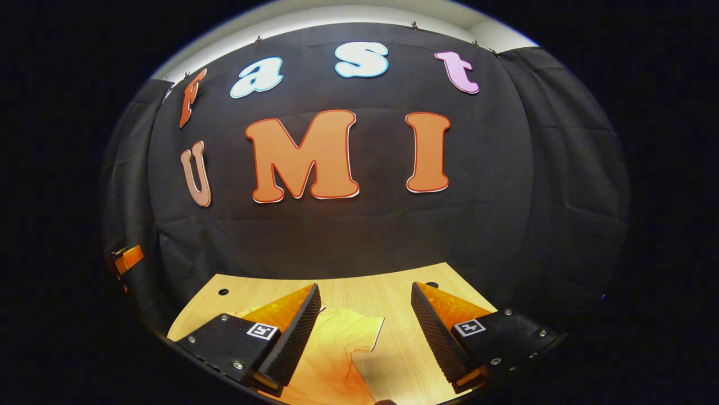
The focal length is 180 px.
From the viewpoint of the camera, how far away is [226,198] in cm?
53.7

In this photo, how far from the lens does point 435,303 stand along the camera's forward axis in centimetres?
9.9

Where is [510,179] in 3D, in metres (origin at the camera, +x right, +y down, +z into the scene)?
(0.652, -0.138, 0.570)

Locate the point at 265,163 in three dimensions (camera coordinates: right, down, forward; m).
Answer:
(-0.298, -0.158, 0.503)

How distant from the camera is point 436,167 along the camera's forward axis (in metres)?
0.551

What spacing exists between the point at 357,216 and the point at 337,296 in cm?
33.4

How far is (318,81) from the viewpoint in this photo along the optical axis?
1.429 feet

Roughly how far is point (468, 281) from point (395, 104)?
913 mm

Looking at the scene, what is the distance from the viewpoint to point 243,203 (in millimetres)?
549

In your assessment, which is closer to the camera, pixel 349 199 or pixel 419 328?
pixel 419 328

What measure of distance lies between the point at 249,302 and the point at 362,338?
1.426 ft

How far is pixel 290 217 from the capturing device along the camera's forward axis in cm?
57.9

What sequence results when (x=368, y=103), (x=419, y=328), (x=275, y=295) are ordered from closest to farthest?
(x=419, y=328) → (x=368, y=103) → (x=275, y=295)

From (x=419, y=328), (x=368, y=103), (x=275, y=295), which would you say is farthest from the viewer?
(x=275, y=295)

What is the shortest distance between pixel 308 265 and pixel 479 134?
883 millimetres

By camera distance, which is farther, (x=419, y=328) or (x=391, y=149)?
(x=391, y=149)

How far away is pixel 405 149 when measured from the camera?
1.732 feet

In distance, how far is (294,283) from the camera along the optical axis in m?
0.642

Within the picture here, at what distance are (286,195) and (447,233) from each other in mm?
615

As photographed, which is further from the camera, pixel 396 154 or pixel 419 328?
pixel 396 154

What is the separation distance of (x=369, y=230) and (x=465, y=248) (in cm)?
43.9

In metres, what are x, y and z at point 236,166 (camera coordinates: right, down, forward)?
(-0.424, -0.160, 0.501)

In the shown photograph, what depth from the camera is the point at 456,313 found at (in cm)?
8.1
